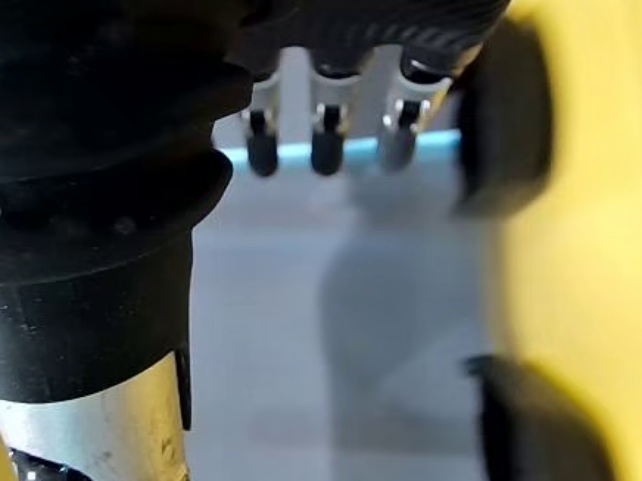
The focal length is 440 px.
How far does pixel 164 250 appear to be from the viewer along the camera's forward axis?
0.062m

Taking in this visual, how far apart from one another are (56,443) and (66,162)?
45 millimetres

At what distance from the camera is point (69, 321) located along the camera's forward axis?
0.058 metres

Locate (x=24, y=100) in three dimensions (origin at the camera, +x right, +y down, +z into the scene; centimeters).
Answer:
(-3.0, -1.4, 4.2)

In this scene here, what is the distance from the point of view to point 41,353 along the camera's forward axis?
5.8cm

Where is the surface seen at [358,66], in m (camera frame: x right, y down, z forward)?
(0.008, -0.039, 0.100)

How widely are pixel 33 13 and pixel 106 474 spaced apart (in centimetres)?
6.4

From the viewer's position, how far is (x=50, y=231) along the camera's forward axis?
0.050 metres

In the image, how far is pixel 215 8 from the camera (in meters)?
0.061

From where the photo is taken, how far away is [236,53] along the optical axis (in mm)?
80

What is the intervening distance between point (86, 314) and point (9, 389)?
0.051ft

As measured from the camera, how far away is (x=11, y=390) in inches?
2.32

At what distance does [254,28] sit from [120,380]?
6.1 centimetres

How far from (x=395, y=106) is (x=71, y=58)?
0.124m

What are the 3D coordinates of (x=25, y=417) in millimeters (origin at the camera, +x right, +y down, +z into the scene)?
(-43, 26, 62)

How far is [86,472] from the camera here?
6.7cm

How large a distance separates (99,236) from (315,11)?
0.055 m

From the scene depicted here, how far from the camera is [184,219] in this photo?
2.32 inches
